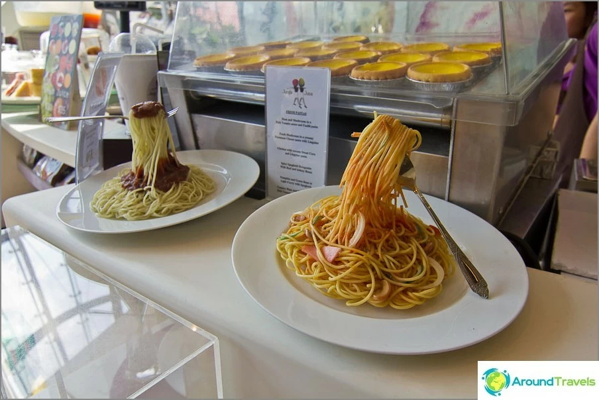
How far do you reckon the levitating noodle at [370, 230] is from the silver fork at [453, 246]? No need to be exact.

about 88 mm

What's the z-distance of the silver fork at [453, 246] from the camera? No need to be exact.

about 560 mm

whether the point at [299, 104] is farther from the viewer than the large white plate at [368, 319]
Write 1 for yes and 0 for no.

1

